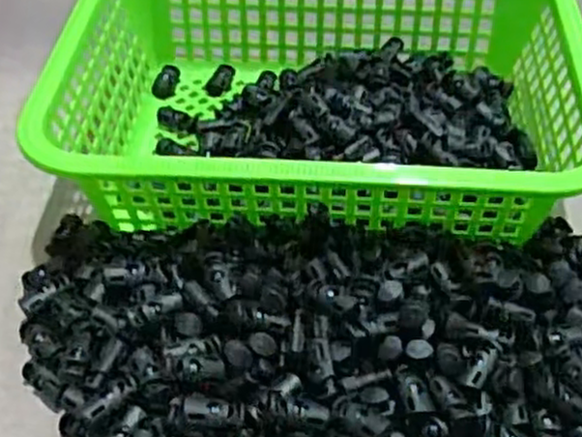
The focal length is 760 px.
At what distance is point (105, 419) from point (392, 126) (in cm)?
23.2

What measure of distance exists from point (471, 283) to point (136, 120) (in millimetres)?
257

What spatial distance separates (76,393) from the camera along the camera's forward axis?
1.138 ft

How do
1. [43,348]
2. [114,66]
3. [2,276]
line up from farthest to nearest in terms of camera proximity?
[114,66]
[2,276]
[43,348]

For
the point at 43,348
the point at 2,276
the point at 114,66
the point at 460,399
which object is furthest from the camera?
the point at 114,66

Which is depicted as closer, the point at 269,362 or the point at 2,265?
the point at 269,362

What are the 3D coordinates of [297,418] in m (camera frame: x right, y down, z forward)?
(0.003, 0.085, 0.318)

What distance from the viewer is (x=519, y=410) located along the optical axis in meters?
0.333

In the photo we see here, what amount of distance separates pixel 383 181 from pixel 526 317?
0.099 metres

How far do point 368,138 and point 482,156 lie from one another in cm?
6.6

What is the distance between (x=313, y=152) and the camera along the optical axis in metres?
0.447

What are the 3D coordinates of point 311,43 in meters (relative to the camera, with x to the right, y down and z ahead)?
(0.015, -0.122, 0.539)

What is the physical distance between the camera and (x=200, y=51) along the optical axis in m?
0.551

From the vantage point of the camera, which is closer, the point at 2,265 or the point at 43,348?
the point at 43,348

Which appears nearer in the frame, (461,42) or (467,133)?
(467,133)

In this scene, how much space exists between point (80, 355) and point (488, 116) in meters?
0.274

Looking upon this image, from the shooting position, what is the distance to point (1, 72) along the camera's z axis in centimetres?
56.4

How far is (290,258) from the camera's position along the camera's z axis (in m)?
0.379

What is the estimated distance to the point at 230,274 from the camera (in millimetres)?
371

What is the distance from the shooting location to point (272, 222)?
40.1cm

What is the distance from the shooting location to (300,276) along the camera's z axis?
366 mm

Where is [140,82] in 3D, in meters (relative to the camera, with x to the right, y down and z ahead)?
(-0.102, -0.091, 0.524)

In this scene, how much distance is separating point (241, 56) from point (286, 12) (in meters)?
0.045
